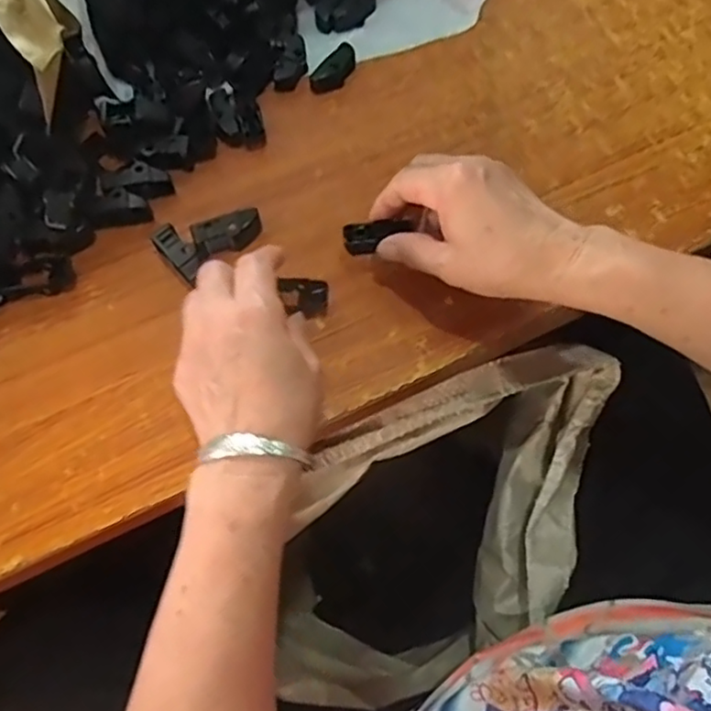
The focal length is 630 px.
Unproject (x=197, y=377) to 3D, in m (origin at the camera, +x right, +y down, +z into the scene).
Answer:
(-0.087, 0.012, 0.349)

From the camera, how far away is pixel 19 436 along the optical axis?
0.417 metres

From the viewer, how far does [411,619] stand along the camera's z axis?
31.10 inches

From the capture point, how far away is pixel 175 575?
1.036ft

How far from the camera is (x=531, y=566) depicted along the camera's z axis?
0.531 metres

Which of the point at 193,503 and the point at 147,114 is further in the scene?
the point at 147,114

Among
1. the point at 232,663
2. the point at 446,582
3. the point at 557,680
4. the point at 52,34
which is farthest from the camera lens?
the point at 446,582

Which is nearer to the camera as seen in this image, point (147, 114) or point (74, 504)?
point (74, 504)

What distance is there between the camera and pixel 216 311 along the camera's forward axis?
1.174 feet

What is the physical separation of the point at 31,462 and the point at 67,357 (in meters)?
0.074

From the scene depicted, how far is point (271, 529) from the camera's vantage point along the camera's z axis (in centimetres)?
31.6

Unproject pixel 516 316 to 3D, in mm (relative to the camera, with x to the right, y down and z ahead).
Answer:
(110, -27, 433)

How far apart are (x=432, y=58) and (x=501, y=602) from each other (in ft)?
1.546

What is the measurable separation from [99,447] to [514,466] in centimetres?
35.7

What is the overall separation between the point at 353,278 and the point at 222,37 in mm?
234

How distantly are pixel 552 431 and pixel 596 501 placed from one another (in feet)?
0.231

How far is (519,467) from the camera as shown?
1.896 ft

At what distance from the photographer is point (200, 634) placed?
29.1 centimetres

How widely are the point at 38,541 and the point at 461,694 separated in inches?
11.11

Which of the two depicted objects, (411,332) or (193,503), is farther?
(411,332)

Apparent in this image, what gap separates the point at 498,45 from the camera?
53.2 centimetres

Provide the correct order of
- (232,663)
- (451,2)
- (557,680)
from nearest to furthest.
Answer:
(232,663) < (557,680) < (451,2)

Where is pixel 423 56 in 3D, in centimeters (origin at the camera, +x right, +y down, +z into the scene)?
(5.7, -24.8, 52.5)
